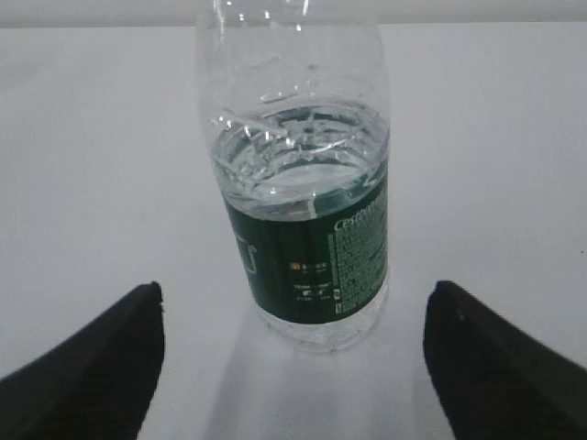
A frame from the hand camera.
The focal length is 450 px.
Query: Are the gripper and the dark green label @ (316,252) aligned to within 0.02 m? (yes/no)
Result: Yes.
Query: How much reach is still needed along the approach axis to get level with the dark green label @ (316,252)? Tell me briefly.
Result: The axial distance from the jaws to the dark green label @ (316,252) is 0.025 m.
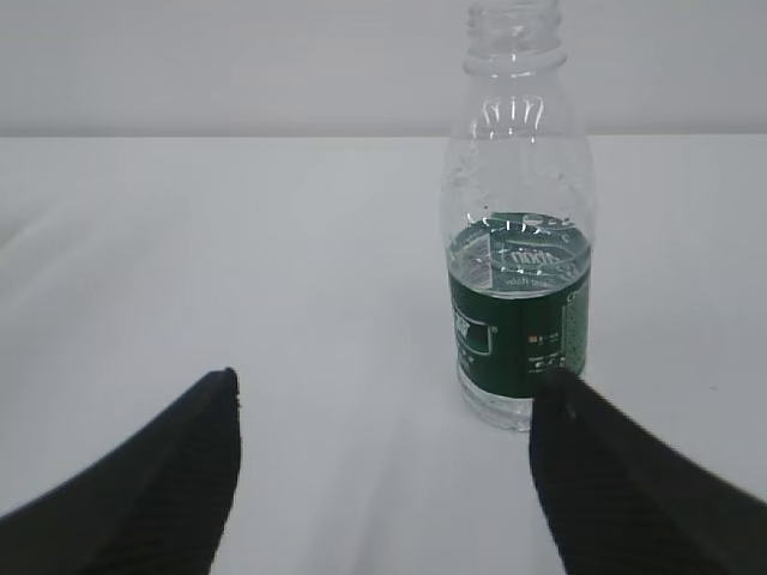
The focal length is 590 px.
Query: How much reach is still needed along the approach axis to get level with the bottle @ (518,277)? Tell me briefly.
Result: The axial distance from the jaws to the bottle @ (518,277) is 0.094 m.
